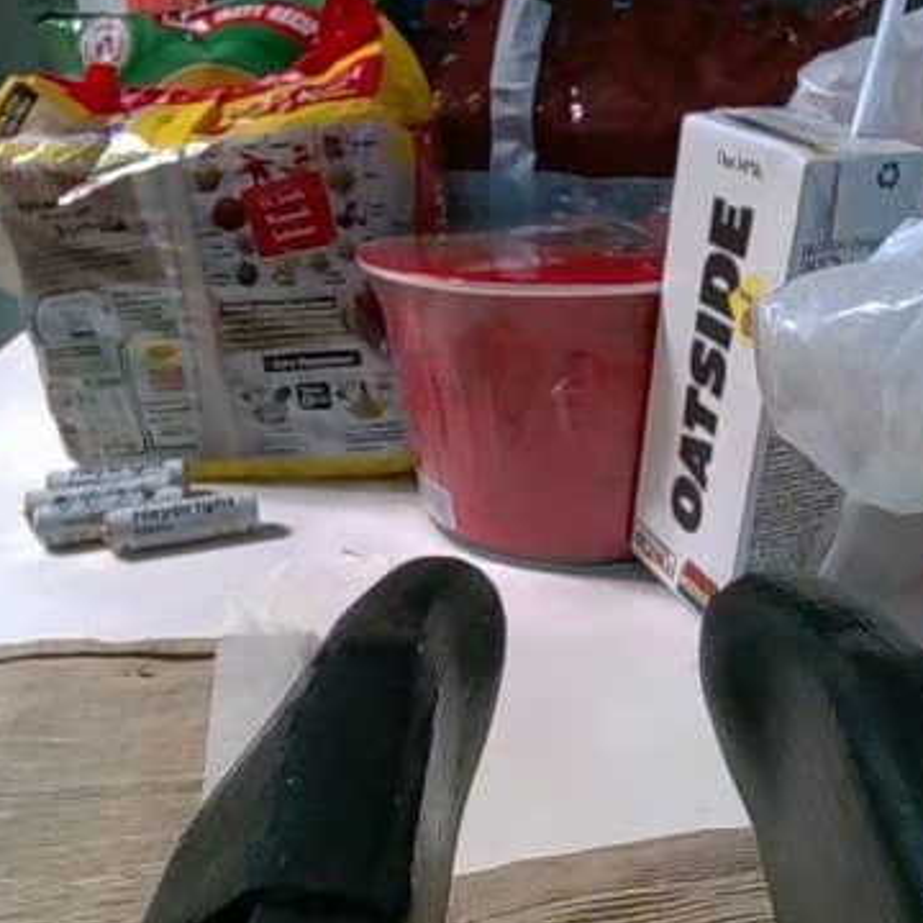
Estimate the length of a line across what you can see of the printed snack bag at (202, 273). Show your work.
True span: about 15.2 cm
Edge pixels: (29, 323), (436, 208)
Span in the image = sqrt((436 - 29)^2 + (323 - 208)^2) = 423 px
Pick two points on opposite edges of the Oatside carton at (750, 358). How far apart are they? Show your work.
True span: about 12.3 cm
Edge pixels: (687, 598), (813, 124)
Span in the image = sqrt((813 - 687)^2 + (598 - 124)^2) = 490 px
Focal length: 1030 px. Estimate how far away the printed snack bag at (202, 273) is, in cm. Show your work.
Distance from the camera = focal length * true span / span in the image = 1030 * 15.2 / 423 = 37.0 cm
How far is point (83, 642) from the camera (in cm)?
27.2
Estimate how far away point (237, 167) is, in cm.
33.9
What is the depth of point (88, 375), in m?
0.374
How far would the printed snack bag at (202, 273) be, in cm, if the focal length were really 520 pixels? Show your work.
Distance from the camera = focal length * true span / span in the image = 520 * 15.2 / 423 = 18.7 cm
